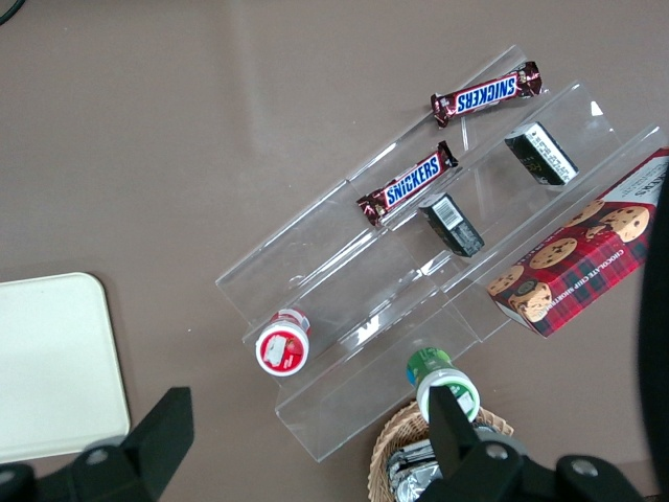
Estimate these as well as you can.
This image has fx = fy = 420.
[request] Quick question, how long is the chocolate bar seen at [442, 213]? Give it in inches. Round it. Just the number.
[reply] 3
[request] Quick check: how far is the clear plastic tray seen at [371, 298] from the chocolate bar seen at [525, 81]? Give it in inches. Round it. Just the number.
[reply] 13
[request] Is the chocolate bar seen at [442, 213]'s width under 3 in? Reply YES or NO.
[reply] YES
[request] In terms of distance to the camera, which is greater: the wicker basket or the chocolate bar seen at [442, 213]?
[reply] wicker basket
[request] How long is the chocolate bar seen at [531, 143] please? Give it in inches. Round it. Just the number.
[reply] 3
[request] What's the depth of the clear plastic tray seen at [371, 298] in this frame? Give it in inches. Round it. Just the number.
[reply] 23
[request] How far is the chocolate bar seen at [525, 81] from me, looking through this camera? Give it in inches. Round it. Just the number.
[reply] 20
